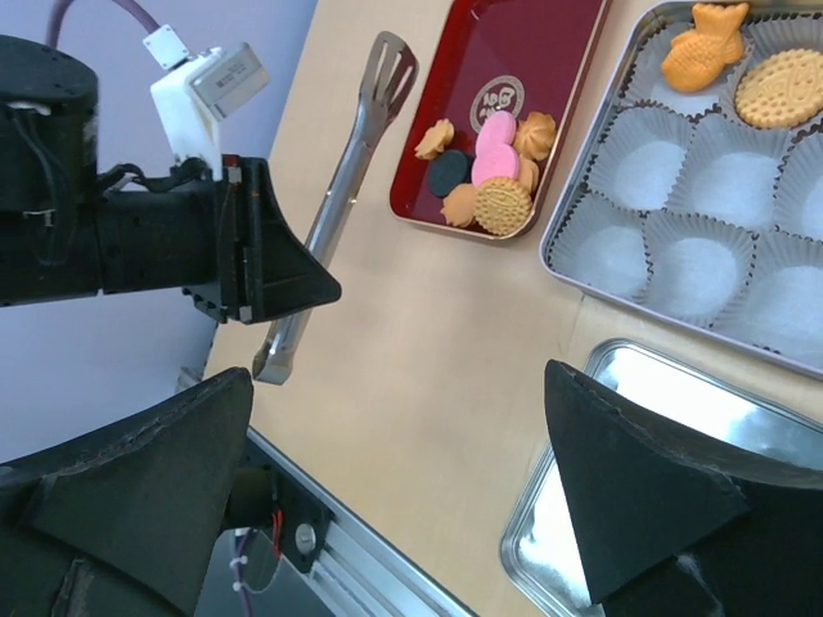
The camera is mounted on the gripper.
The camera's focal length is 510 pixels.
### Which way does the white fluted paper cup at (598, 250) slide in the picture if it's pulled away from the orange cookie at (439, 135), left or right?
Right.

### Pushing the white fluted paper cup in a straight line until it touches the orange cookie at (439, 135): which way does the white fluted paper cup travel in the camera's view, right or left?
Left.

### If I draw an arrow from the pink cookie at (498, 161) to the gripper, does it point left or right?
Left.

